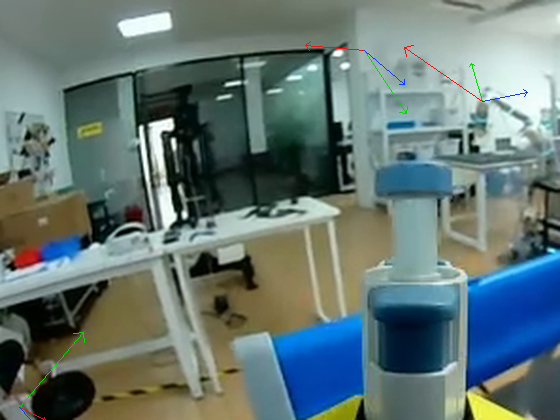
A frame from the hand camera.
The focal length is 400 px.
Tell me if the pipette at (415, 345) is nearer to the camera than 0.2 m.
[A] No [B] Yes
[B] Yes
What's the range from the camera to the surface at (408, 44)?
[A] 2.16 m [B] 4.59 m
[B] 4.59 m
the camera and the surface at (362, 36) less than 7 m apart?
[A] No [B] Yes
[B] Yes
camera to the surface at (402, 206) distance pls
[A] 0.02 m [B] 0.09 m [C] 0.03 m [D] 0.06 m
[B] 0.09 m
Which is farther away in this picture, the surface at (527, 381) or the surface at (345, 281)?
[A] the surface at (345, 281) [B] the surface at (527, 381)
[A] the surface at (345, 281)
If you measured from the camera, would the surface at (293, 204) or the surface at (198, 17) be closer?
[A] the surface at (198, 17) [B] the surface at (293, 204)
[B] the surface at (293, 204)
